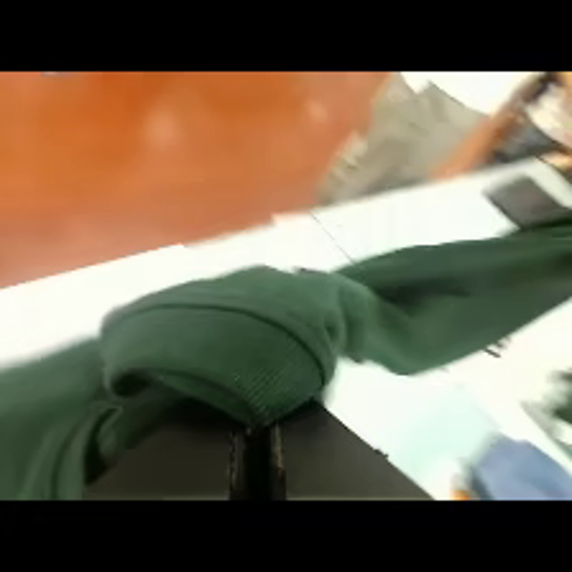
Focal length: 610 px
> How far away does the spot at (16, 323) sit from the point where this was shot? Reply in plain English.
The z-distance from the camera to the spot at (16, 323) is 72.1 cm.
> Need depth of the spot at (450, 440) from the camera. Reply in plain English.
The camera sees the spot at (450, 440) at a depth of 90.7 cm.
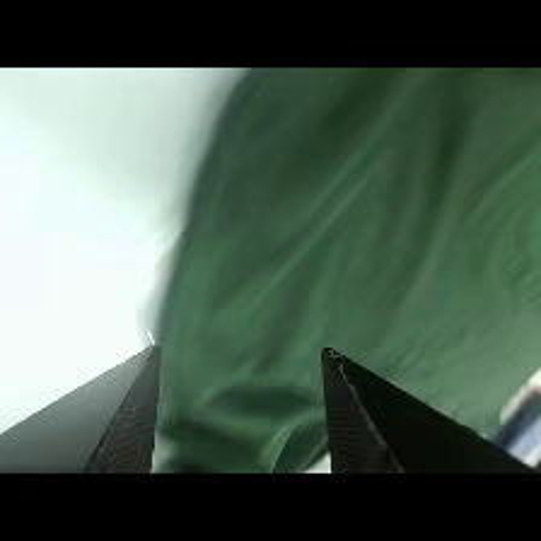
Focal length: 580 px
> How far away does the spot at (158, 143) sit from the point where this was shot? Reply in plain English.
The z-distance from the camera to the spot at (158, 143) is 18.9 cm.
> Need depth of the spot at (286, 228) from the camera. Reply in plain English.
The camera sees the spot at (286, 228) at a depth of 25.4 cm.
